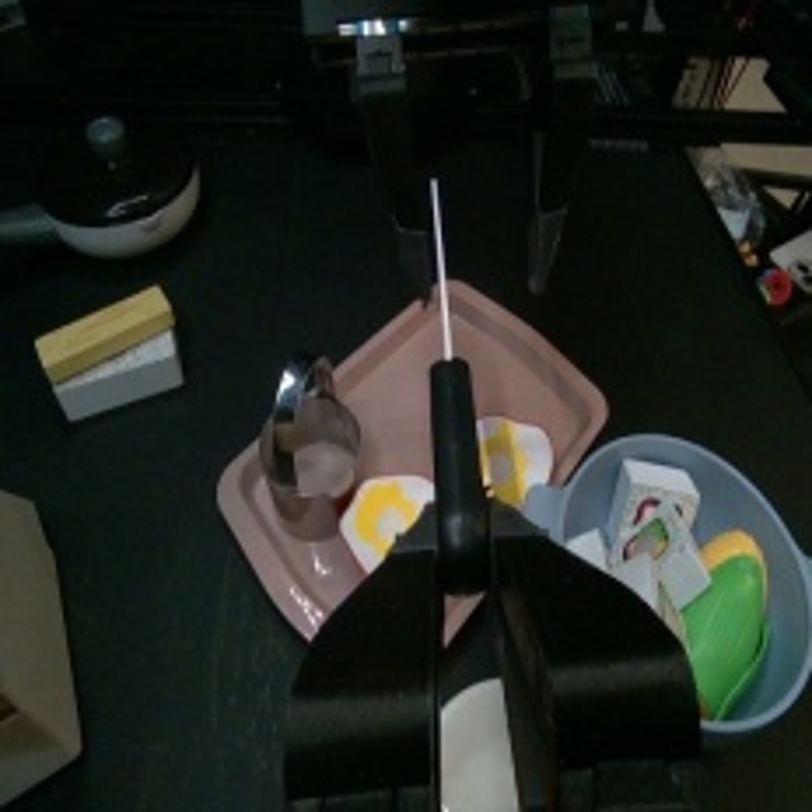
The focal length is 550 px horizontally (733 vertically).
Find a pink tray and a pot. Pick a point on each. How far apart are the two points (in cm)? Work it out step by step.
Pink tray: at (519, 376), depth ≈ 36.6 cm
Pot: at (106, 194), depth ≈ 37.7 cm
Difference across the image ≈ 30.0 cm
Depth difference = 37.7 − 36.6 = 1.1 cm
Distance = √(difference across the image² + depth difference²) = √(30.0² + 1.1²) = 30.0 cm
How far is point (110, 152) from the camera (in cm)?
38.2
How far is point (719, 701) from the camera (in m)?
0.24
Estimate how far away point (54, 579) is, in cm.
27.5
